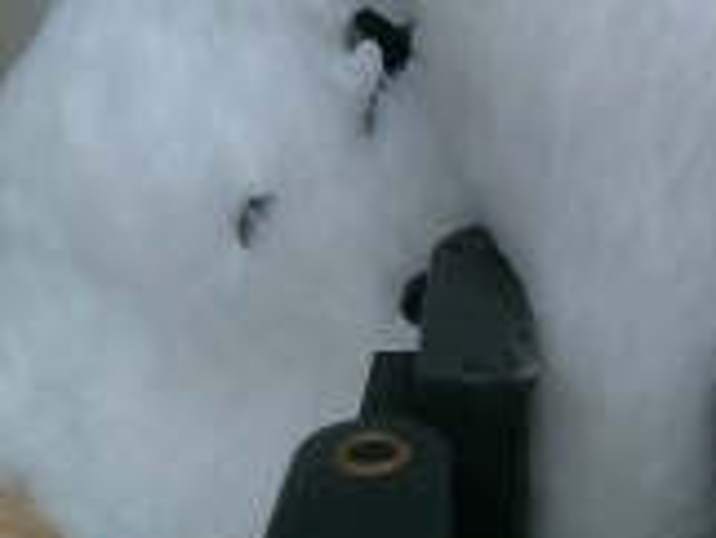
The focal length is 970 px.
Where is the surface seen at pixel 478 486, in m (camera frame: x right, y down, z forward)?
(0.010, 0.017, 0.077)

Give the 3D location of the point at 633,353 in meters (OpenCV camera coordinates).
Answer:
(0.022, 0.007, 0.076)

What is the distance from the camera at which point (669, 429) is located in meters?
0.076

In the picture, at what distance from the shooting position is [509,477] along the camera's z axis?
0.250ft

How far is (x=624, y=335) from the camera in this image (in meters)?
0.076

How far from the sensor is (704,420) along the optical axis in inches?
3.01

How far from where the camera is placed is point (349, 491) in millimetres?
68

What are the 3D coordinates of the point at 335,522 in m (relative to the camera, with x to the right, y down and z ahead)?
(-0.001, 0.017, 0.064)

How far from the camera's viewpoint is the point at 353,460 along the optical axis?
0.073 m

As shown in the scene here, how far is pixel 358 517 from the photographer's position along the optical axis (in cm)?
6.5

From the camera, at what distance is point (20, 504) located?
0.236 meters

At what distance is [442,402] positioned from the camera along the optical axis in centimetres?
7.6
